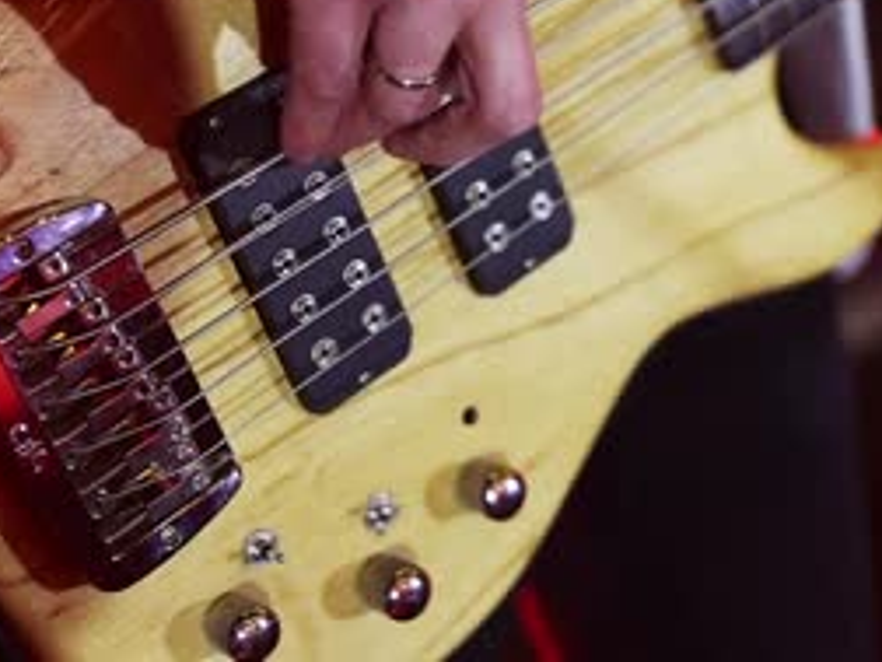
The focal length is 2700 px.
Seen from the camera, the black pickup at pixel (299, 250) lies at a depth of 76 cm.
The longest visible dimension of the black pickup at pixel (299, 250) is 9 cm.
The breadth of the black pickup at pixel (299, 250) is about 4 cm.
